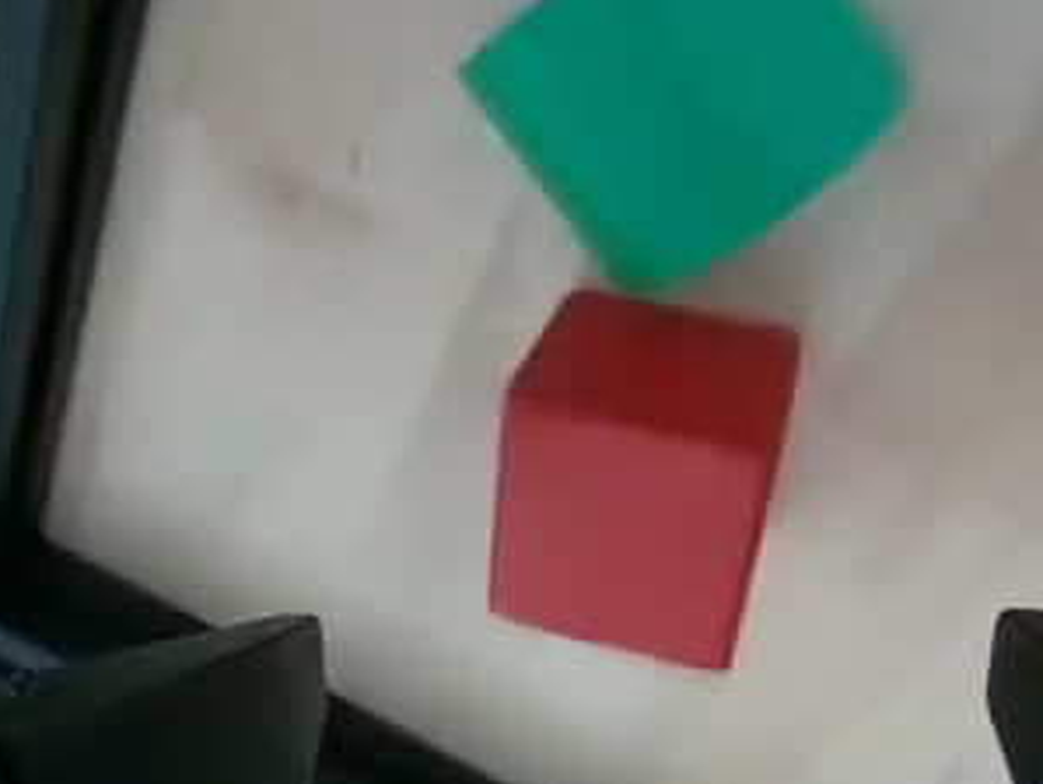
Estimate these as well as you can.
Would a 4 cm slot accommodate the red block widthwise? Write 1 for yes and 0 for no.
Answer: 1
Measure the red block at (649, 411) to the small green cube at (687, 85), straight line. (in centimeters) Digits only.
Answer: 3.3
